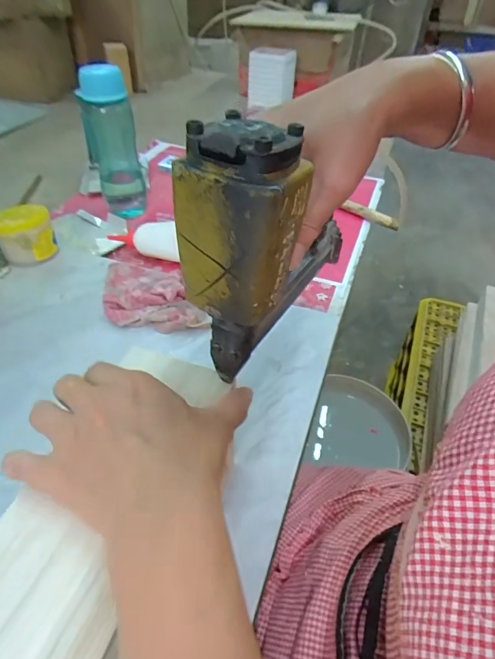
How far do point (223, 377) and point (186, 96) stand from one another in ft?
4.38

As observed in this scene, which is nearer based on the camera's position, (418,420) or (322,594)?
(322,594)

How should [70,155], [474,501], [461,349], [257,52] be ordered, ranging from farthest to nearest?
[257,52] → [70,155] → [461,349] → [474,501]

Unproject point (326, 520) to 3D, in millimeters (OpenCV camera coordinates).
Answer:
(82, 198, 426)

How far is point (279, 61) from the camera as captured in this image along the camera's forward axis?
1163 mm

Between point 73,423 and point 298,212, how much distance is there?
0.577ft

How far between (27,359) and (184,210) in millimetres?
366

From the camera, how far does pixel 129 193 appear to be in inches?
30.68

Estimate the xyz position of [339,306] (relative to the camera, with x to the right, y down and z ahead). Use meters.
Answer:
(0.129, -0.032, 0.579)

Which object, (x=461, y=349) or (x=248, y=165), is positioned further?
(x=461, y=349)

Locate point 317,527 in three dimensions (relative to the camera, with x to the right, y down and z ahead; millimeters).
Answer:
(71, 204, 422)

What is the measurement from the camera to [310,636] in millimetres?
322

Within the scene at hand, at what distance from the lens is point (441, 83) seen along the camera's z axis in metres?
0.26

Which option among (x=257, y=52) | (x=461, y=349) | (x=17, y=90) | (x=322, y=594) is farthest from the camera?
(x=17, y=90)

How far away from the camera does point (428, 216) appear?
1.85 meters

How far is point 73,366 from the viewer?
1.572 ft

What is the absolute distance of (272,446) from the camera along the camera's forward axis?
409 mm

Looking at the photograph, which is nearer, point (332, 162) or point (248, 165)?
point (248, 165)

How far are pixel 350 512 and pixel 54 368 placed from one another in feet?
1.20

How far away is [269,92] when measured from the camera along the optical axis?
120.1cm

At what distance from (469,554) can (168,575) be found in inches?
4.62

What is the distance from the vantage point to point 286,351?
497mm

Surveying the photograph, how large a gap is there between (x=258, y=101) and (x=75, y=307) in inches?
37.80
